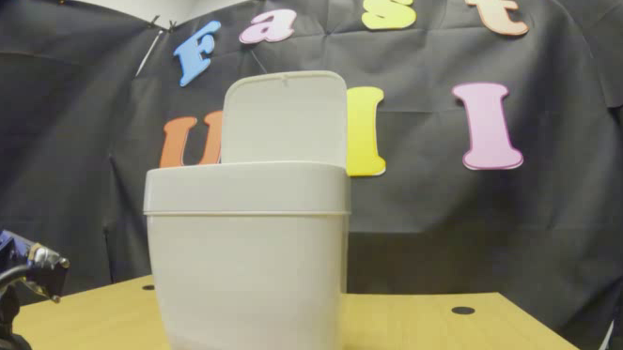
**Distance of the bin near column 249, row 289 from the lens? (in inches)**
about 9.0 inches

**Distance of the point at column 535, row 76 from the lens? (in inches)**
about 25.9 inches

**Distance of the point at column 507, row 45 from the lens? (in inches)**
about 28.2 inches

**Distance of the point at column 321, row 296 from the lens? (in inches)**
about 9.1 inches

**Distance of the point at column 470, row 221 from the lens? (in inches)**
about 26.8 inches

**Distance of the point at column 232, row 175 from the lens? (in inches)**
about 9.5 inches

